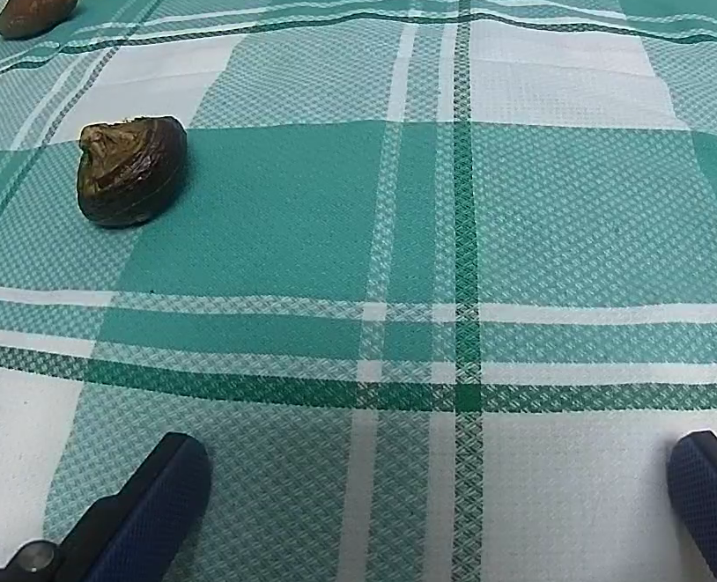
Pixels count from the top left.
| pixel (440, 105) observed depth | 177 mm |
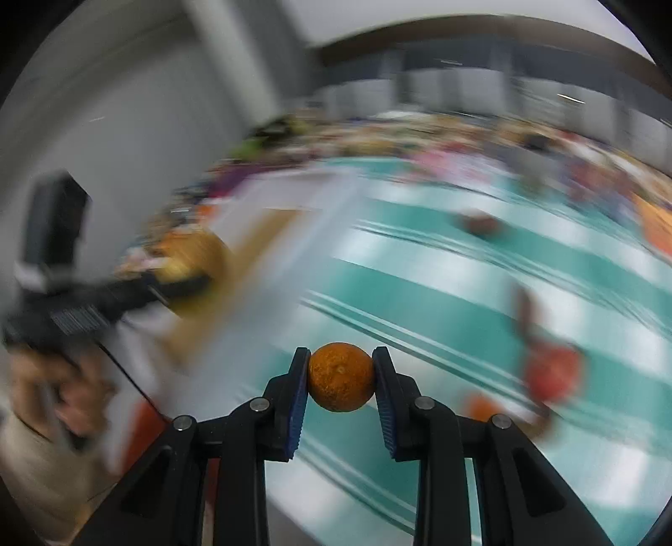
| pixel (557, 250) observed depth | 293 mm |
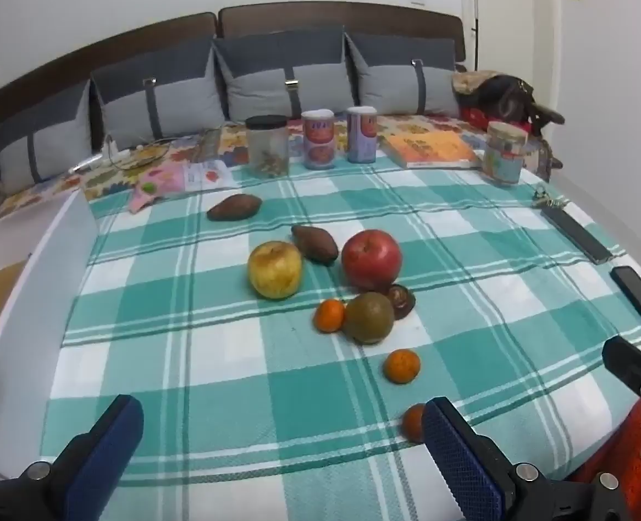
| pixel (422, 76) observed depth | 1386 mm |
